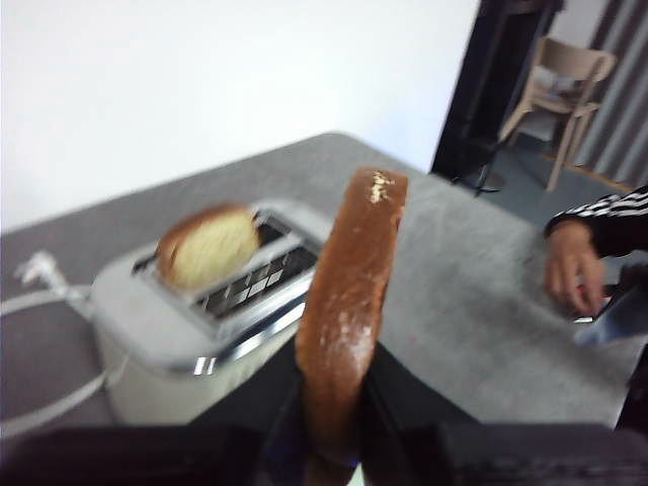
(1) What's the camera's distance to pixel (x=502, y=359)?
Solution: The camera is 64.1 cm from pixel (x=502, y=359).
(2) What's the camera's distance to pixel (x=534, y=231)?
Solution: The camera is 93.4 cm from pixel (x=534, y=231).
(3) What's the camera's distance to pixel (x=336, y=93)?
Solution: The camera is 112.1 cm from pixel (x=336, y=93).
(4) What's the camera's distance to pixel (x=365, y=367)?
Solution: The camera is 9.3 cm from pixel (x=365, y=367).
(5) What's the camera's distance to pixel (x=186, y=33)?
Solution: The camera is 73.6 cm from pixel (x=186, y=33).
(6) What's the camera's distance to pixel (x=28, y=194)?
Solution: The camera is 67.5 cm from pixel (x=28, y=194).
